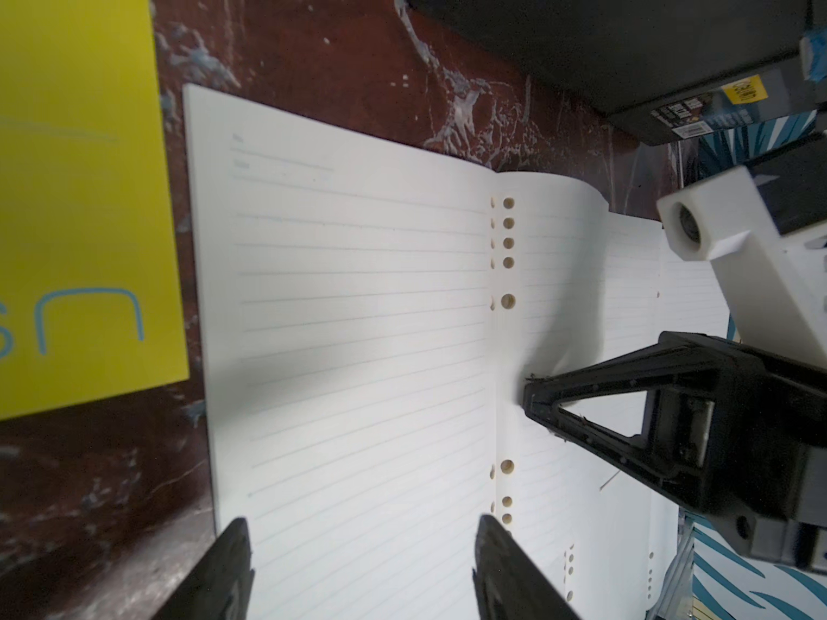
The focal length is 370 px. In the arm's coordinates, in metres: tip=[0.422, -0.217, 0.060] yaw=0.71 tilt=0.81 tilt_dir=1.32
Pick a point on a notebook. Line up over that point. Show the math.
Notebook: pixel (351, 315)
Going straight down, the gripper lands at: (288, 479)
Offset right in the picture: about 0.025 m
Offset up in the picture: about 0.052 m
Picture right, in the arm's axes = (cos(yaw), sin(yaw)) = (cos(0.71), sin(0.71)) = (0.758, 0.652)
Picture up, in the arm's axes = (-sin(yaw), cos(yaw)) = (-0.652, 0.758)
Move = offset right * picture right + offset up * picture up = 0.025 * (0.758, 0.652) + 0.052 * (-0.652, 0.758) = (-0.015, 0.056) m
New position = tip + move = (0.422, -0.217) + (-0.015, 0.056) = (0.407, -0.161) m
Distance to move = sqrt((-0.015)^2 + 0.056^2) = 0.058 m
Already lined up (within 0.02 m)? 0.058 >= 0.02, so no
